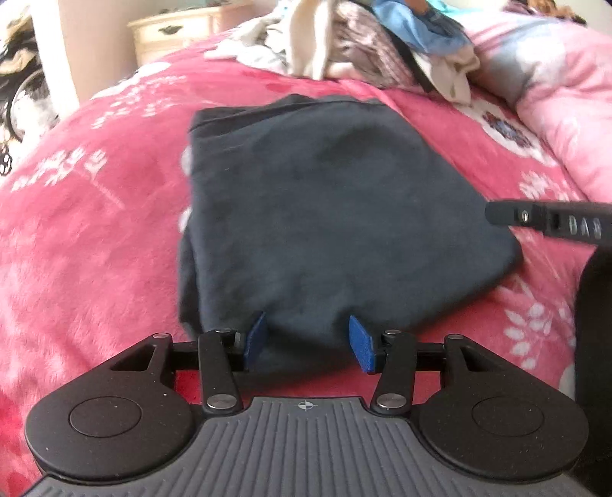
Give the depth of the spot at (99, 68) relative to the camera.
[A] 49.1 cm
[B] 25.3 cm
[C] 95.0 cm
[C]
How far is the spot at (98, 273) to the spot at (225, 341)?
[A] 28.4 cm
[B] 16.1 cm
[B]
distance from camera to the spot at (255, 152)?
[A] 39.4 cm
[B] 22.8 cm
[B]
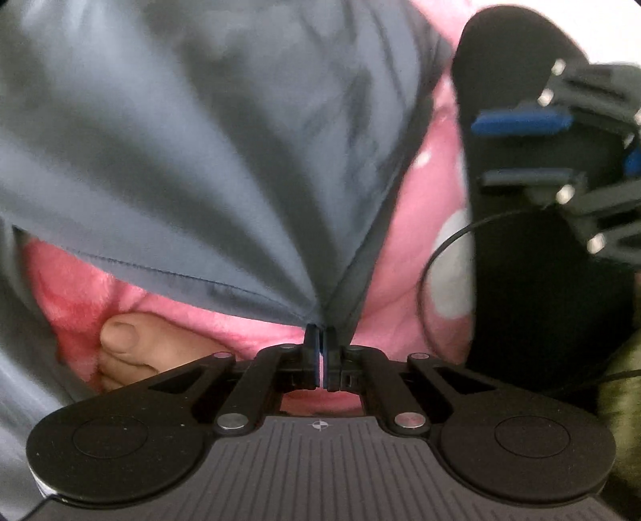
Give the depth of the spot at (438, 45) relative to the camera.
[A] 18.6 cm
[B] 34.2 cm
[A]
How far is the spot at (383, 25) to the spot at (315, 134)?
[A] 7.3 cm
[B] 10.3 cm
[C] 14.5 cm
[D] 5.2 cm
[B]
distance from camera to the spot at (315, 134)?
[A] 8.3 cm
[B] 13.6 cm
[B]
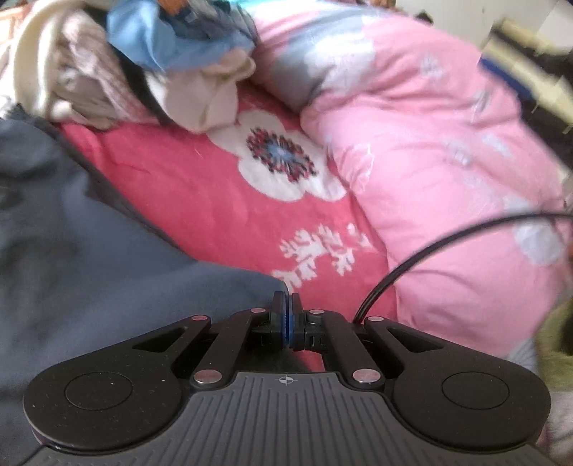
Give the depth of the spot at (301, 453) relative to the camera.
[A] 7.2 cm
[B] 24.3 cm
[C] 3.9 cm
[D] 13.2 cm
[C]
How far is the spot at (122, 361) to the spot at (284, 104)?
[A] 26.4 cm
[B] 56.7 cm
[B]
distance from camera to the spot at (207, 244)?
[A] 105.0 cm
[B] 64.7 cm
[C] 24.5 cm
[D] 39.8 cm
[C]
